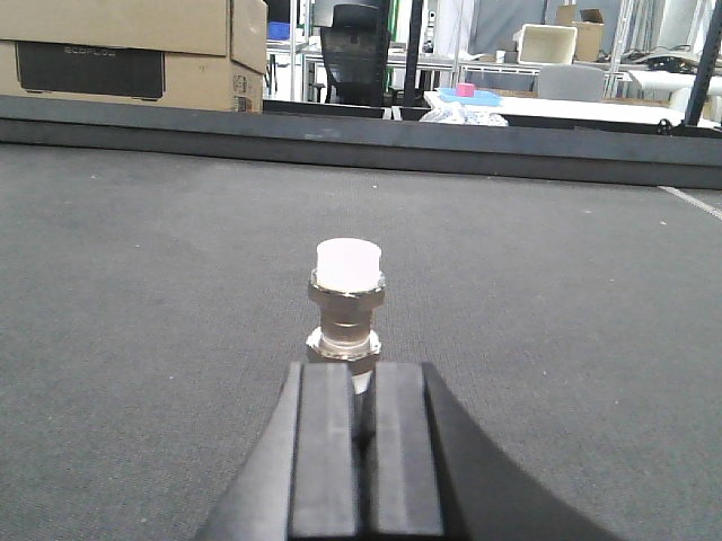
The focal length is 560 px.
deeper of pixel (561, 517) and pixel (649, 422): Pixel (649, 422).
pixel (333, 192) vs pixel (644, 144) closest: Pixel (333, 192).
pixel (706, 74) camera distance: 183.9cm.
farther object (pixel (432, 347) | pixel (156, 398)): Pixel (432, 347).
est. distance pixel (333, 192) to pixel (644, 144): 53.8cm.
